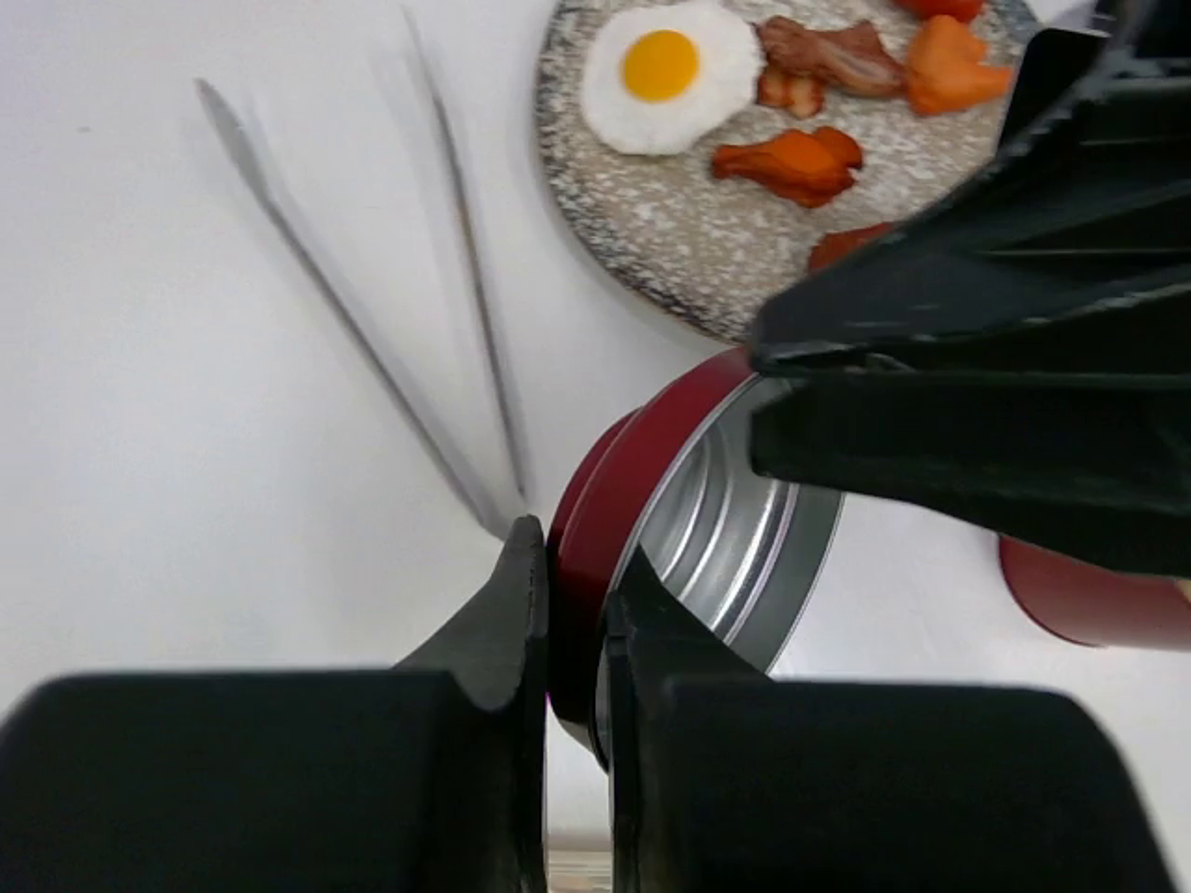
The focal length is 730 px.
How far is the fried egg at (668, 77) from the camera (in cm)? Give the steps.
True size ≈ 8.9 cm
Opposite edges: (583, 77), (756, 77)
Size in pixels = 756 − 583 = 173 px
Distance = focal length × true size ÷ size in pixels = 730 × 8.9 ÷ 173 = 37.6 cm
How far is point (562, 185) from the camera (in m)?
0.37
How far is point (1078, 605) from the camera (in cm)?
29.5
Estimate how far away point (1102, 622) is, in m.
0.29
